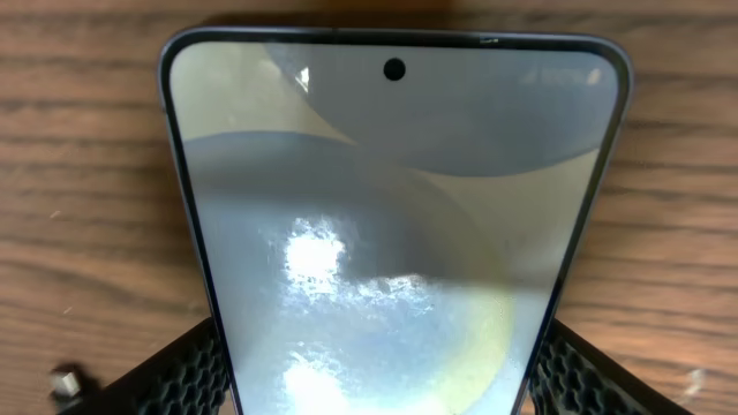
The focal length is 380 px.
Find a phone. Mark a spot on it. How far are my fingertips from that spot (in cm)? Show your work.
Where the fingertips would meet: pixel (366, 340), depth ≈ 9.5 cm
Phone: pixel (393, 151), depth ≈ 6.3 cm
Forward = object depth - fingertip depth = 6.3 - 9.5 = -3.2 cm
Right of the fingertips ≈ 0.5 cm
Down from the fingertips ≈ -4.3 cm
Distance = sqrt(forward^2 + right^2 + down^2) = sqrt((-3.2)^2 + 0.5^2 + (-4.3)^2) = 5.4 cm
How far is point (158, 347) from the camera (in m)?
0.104
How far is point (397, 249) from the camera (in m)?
0.072
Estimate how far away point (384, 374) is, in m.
0.089
